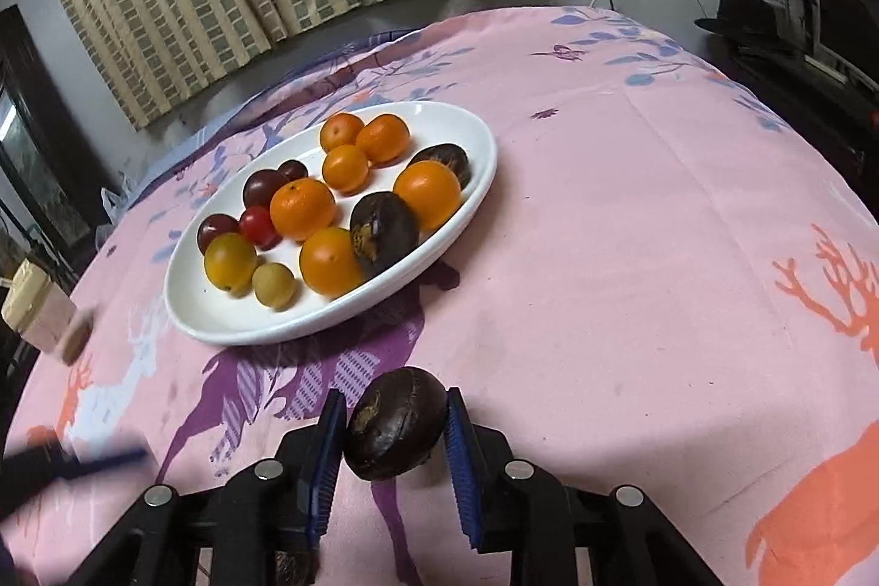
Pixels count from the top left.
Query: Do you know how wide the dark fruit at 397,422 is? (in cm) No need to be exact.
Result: 3 cm
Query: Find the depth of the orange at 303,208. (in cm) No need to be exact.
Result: 23 cm
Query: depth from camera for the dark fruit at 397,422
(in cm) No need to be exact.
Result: 10 cm
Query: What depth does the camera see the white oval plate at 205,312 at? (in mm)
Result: 234 mm
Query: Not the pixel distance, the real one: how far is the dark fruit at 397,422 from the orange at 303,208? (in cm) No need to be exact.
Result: 17 cm
